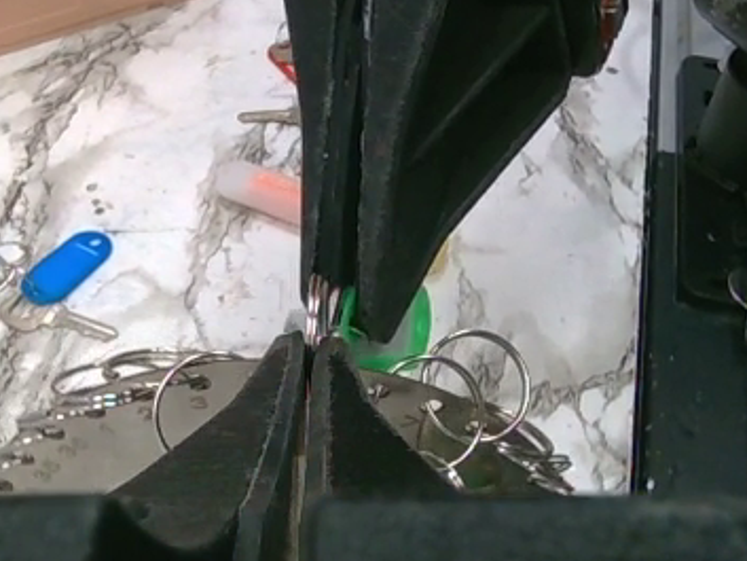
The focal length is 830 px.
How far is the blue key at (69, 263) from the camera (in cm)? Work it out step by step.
Actual size ~ 4.7 cm
Edge pixels: (31, 299), (102, 233)
Size in the image = sqrt((102 - 31)**2 + (299 - 233)**2) = 97 px
Distance from the camera = focal length * actual size / size in the image = 830 * 4.7 / 97 = 40.2 cm
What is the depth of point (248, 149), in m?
0.445
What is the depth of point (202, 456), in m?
0.092
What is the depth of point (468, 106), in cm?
17.3
